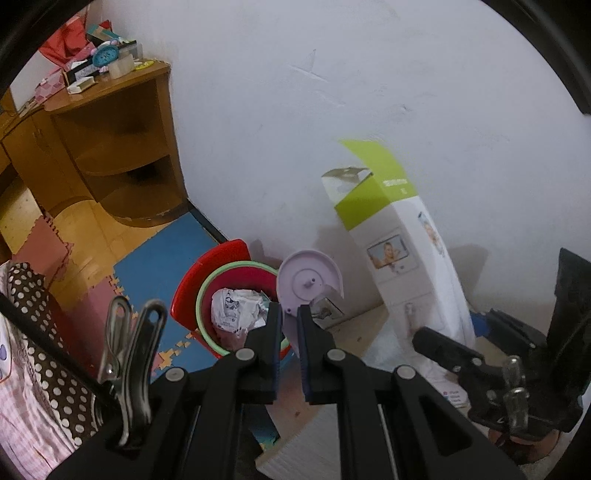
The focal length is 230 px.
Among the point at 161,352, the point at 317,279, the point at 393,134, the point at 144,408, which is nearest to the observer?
the point at 144,408

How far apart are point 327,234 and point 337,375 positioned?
13.35 inches

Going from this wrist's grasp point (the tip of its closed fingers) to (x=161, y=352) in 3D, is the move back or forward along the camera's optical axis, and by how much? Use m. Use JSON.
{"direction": "forward", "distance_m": 0.601}

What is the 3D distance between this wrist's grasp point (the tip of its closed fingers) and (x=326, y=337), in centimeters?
3.9

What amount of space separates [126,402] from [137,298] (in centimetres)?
99.1

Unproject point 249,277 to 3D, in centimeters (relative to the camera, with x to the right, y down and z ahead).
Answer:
(-9.6, 6.1, 53.0)

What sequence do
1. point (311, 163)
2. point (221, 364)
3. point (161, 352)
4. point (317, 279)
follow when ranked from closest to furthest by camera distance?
point (221, 364)
point (317, 279)
point (311, 163)
point (161, 352)

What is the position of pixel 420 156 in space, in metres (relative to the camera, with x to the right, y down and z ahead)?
(0.146, -0.107, 0.210)

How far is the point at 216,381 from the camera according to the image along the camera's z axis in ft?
0.208

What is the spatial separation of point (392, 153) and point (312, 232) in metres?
0.222

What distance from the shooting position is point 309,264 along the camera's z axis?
0.436ft

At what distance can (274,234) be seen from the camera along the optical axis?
52.2cm

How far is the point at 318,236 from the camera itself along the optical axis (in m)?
0.420

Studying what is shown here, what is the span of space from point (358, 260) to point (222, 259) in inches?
13.17

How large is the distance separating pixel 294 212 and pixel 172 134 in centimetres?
56.0

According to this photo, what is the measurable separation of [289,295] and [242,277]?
0.425m

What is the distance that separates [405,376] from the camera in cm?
6.5

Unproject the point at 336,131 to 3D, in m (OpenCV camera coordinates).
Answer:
(0.060, -0.158, 0.268)

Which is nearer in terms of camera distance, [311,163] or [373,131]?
[373,131]

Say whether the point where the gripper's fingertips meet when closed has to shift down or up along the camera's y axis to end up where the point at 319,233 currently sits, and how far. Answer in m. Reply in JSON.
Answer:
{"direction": "up", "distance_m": 0.066}

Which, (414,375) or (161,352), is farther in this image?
(161,352)

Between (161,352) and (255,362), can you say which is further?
(161,352)

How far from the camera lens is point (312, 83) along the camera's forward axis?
9.44 inches

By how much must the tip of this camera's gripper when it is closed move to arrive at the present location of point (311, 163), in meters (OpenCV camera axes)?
(0.032, -0.169, 0.199)

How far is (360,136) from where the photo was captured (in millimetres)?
250

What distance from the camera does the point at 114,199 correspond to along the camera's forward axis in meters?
0.974

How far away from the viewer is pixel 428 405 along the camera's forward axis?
0.053m
